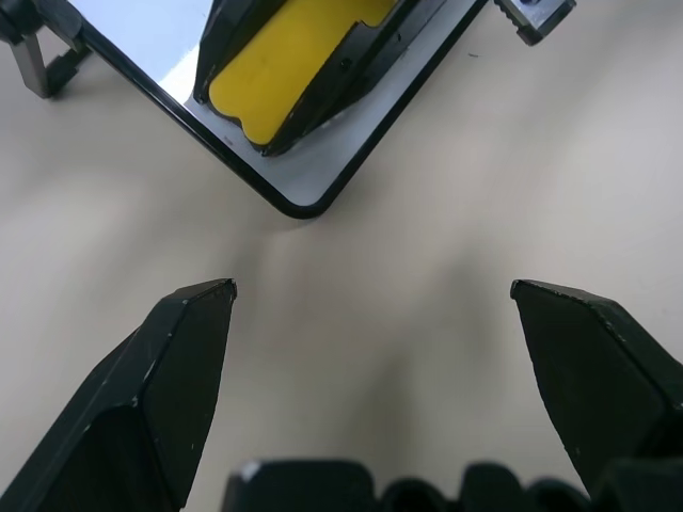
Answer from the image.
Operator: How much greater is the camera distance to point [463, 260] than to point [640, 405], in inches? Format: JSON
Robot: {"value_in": 3.3}
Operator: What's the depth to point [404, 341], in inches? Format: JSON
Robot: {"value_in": 5.4}
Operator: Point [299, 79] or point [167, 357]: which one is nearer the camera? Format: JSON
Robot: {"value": "point [167, 357]"}
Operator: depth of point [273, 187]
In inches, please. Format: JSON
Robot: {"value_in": 5.7}
